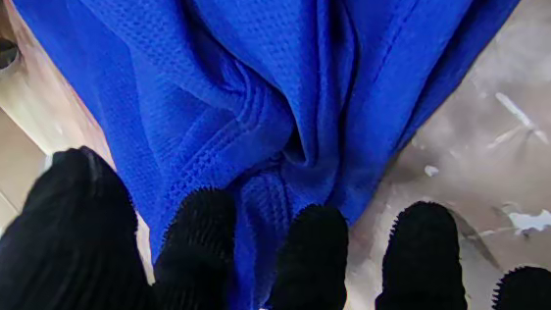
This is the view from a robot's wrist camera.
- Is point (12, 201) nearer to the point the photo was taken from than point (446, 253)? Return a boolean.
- false
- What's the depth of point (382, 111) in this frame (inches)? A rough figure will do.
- 5in
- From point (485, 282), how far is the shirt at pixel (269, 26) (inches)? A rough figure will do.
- 3in
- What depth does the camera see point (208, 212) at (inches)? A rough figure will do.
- 5in
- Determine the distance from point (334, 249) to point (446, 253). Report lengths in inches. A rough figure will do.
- 1in
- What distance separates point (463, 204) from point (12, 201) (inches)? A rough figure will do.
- 20in
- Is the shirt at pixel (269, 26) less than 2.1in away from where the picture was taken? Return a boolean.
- false
